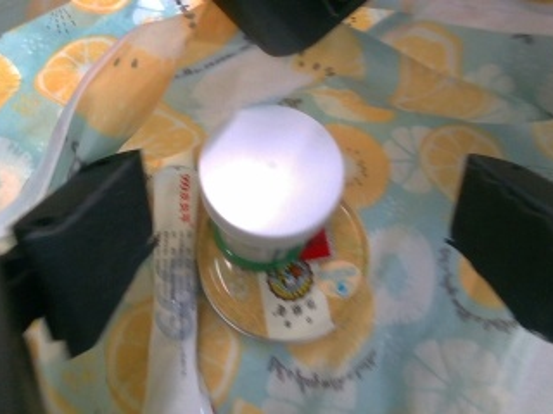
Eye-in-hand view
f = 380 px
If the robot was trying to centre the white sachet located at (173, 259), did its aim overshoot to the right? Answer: Yes.
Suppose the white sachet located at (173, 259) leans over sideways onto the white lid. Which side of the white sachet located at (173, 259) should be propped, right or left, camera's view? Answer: Right.
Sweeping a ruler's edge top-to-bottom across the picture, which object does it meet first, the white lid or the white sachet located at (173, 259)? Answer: The white lid.
